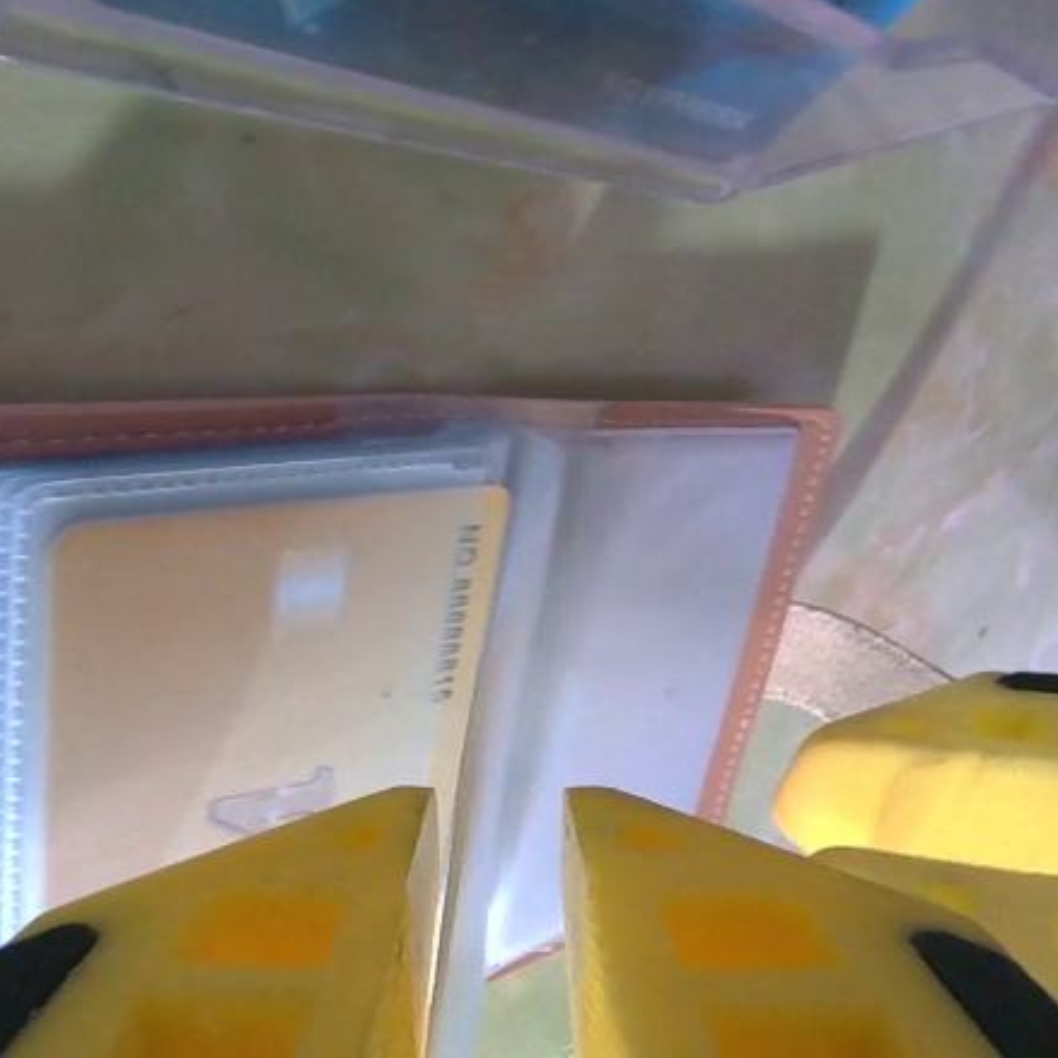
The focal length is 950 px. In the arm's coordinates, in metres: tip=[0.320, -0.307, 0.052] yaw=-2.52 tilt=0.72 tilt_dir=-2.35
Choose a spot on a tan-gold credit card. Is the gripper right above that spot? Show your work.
Tan-gold credit card: pixel (259, 665)
Going straight down, the gripper lands at: (365, 667)
Offset right in the image ≈ -0.012 m
Offset up in the image ≈ 0.005 m
Image right, in the arm's axes = (cos(yaw), sin(yaw)) = (cos(-2.52), sin(-2.52)) = (-0.813, -0.582)
Image up, in the arm's axes = (-sin(yaw), cos(yaw)) = (0.582, -0.813)
Move = offset right * image right + offset up * image up = -0.012 * (-0.813, -0.582) + 0.005 * (0.582, -0.813) = (0.013, 0.003) m
Target = tip + move = (0.320, -0.307) + (0.013, 0.003) = (0.333, -0.304) m
Length of the move = sqrt(0.013^2 + 0.003^2) = 0.013 m
Lined up (within 0.02 m)? 0.013 < 0.02, so yes
